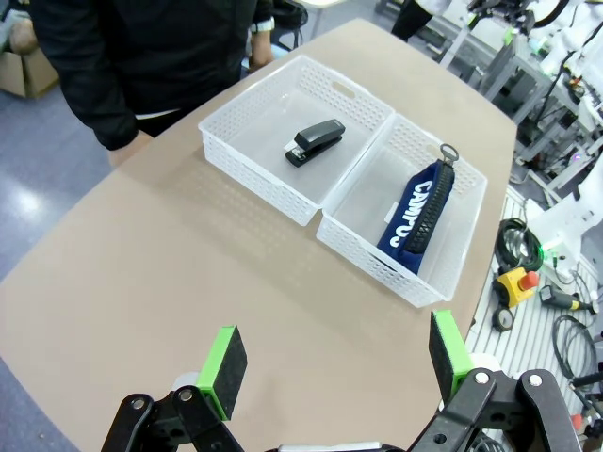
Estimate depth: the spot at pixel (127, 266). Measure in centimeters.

41.2

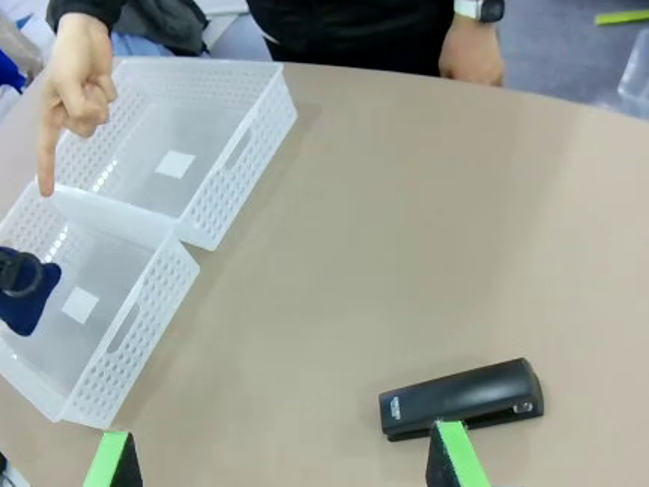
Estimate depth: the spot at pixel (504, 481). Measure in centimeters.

35.2

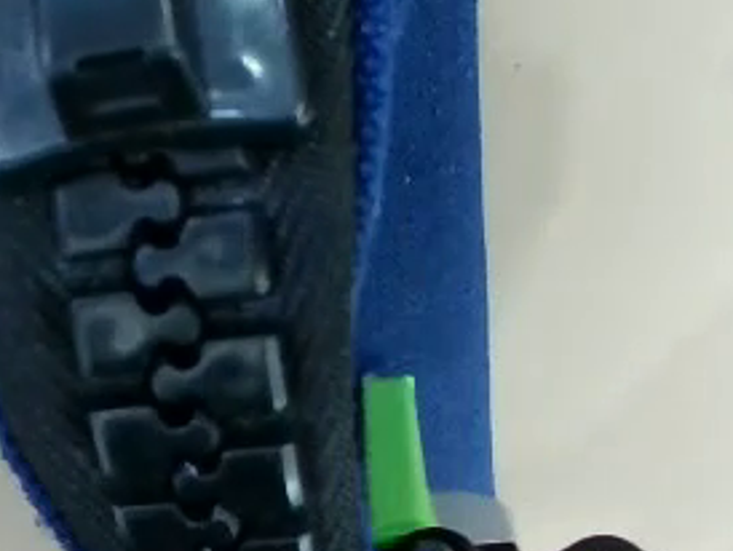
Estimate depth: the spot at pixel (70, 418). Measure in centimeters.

6.4

